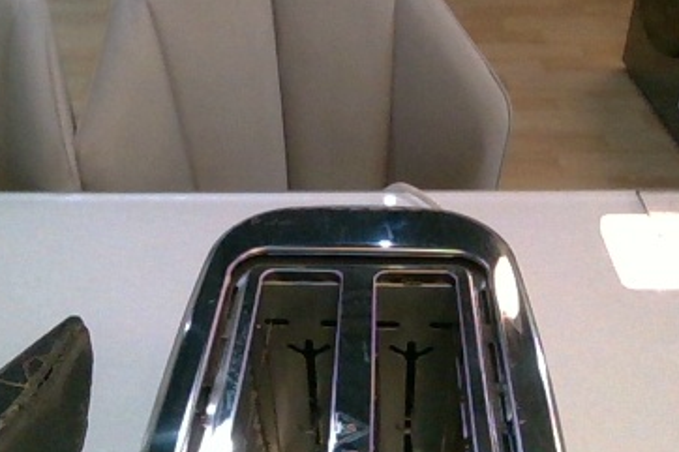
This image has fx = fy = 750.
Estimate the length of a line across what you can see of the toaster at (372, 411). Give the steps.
Physical size ≈ 14.8 cm
Edge pixels: (154, 411), (556, 411)
Size in the image = 556 − 154 = 402 px
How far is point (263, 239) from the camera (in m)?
0.358
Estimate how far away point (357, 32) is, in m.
0.886
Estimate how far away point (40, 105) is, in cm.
78.7
